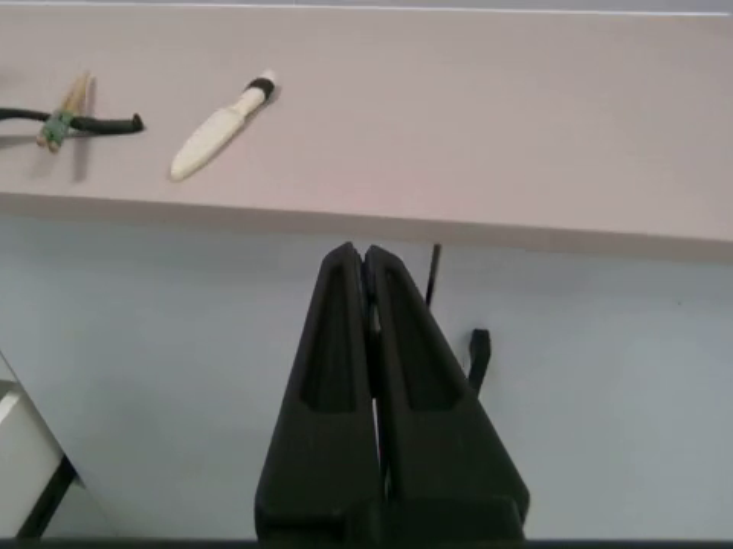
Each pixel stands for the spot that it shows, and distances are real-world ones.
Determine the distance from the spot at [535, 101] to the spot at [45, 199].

about 42.7cm

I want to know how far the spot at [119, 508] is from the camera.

about 66.7cm

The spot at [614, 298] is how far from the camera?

about 35.7cm

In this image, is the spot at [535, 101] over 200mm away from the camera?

yes

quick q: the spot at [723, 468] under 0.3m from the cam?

no

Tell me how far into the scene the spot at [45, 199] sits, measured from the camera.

about 31.8cm

